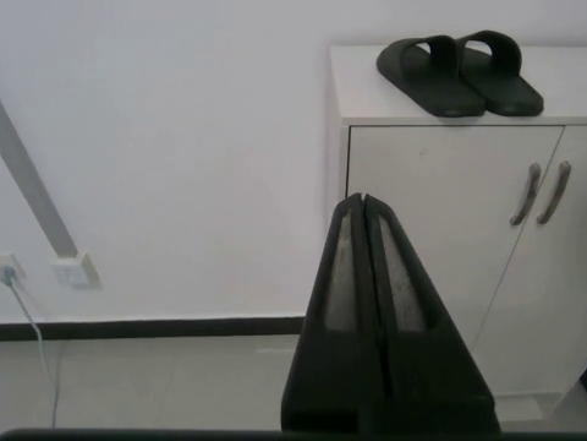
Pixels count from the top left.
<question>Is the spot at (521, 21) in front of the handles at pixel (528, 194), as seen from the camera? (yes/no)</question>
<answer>no</answer>
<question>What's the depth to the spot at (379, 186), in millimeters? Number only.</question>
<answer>407</answer>
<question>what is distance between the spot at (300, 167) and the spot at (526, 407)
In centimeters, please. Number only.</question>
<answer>70.9</answer>
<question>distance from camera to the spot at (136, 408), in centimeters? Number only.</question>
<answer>83.6</answer>
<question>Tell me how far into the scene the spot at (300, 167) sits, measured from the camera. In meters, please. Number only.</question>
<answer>0.676</answer>
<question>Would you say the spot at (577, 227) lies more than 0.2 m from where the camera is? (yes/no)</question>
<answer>yes</answer>
